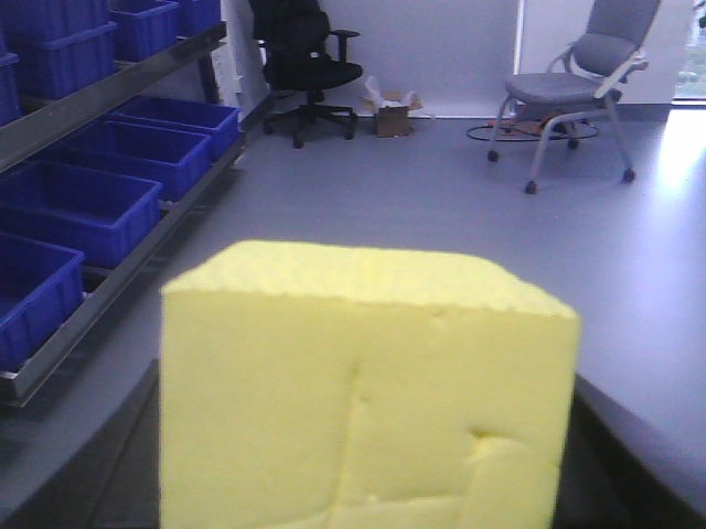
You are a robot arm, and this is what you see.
Euclidean the yellow foam block at pixel <364, 386>–the surface at <367, 195>	2.7 m
measured depth of the surface at <38, 337>	1.4 m
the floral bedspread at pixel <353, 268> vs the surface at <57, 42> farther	No floral bedspread in this image
dist the surface at <452, 261> to the surface at <584, 213>	2.5 m
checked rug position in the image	Not in view
